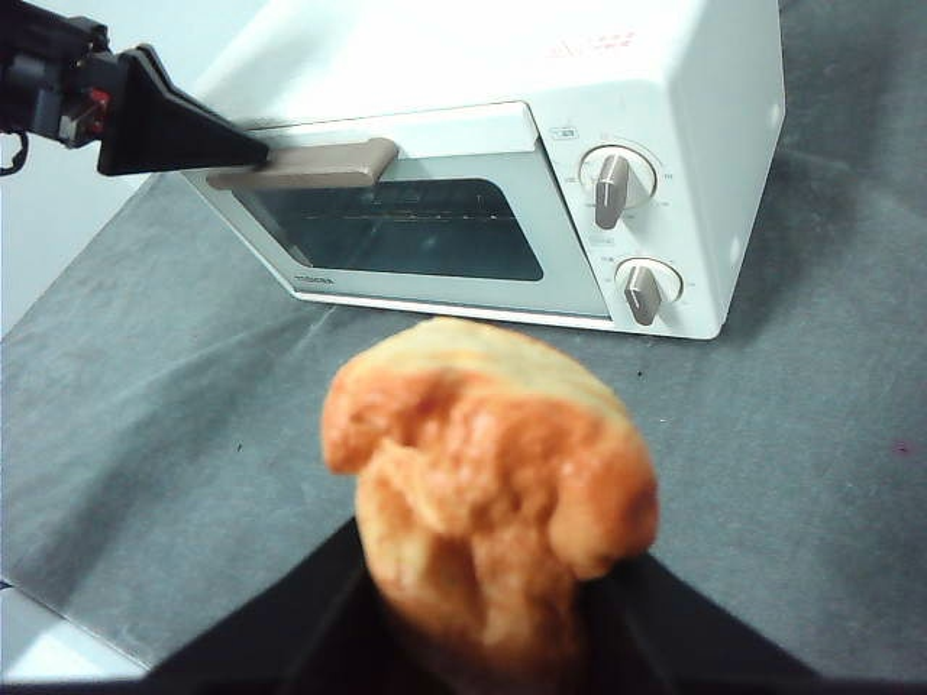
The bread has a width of 4 centimetres.
